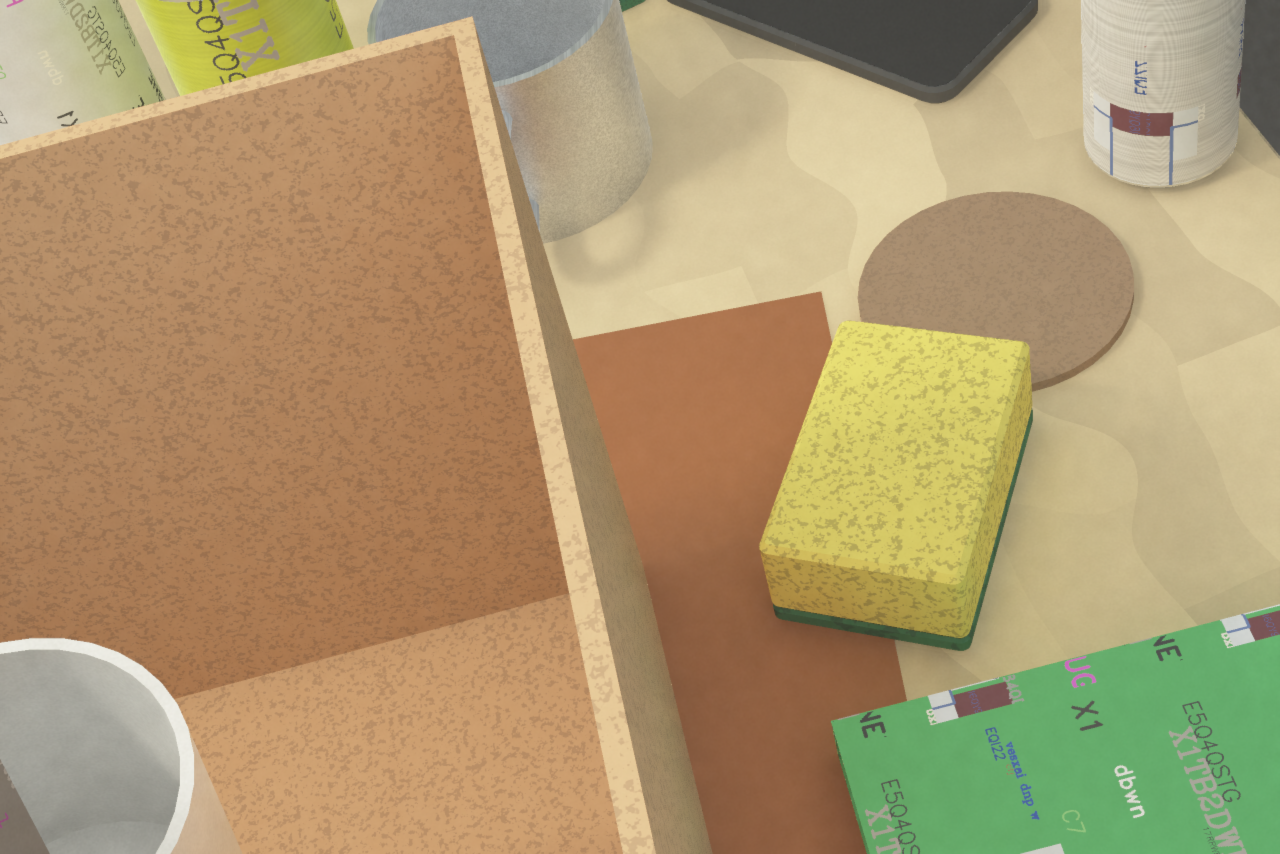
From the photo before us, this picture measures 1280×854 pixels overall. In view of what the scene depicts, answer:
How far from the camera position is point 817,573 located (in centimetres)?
57.8

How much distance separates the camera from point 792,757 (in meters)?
0.57

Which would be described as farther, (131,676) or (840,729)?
(840,729)

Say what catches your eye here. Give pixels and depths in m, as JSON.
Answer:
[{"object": "coaster", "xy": [1006, 278], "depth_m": 0.675}]

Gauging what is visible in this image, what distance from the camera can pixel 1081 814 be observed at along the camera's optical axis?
52.3cm

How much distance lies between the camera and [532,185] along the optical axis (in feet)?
2.34

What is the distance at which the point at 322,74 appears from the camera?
0.46m

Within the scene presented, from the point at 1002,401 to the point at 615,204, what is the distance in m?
0.20

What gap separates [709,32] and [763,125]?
0.06 m

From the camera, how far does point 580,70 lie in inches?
27.12

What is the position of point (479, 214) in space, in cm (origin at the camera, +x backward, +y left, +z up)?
(-50.2, 4.1, 5.4)

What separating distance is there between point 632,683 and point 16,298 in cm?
20.9

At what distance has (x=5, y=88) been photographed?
73.2 centimetres

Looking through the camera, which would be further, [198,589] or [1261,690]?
[198,589]

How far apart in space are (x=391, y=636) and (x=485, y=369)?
0.391 feet

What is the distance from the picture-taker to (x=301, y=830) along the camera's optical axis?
58.5 cm

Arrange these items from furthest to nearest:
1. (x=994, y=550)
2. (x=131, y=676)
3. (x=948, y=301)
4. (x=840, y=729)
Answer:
1. (x=948, y=301)
2. (x=994, y=550)
3. (x=840, y=729)
4. (x=131, y=676)

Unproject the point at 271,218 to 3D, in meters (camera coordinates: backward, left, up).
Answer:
(-0.491, 0.091, 0.052)
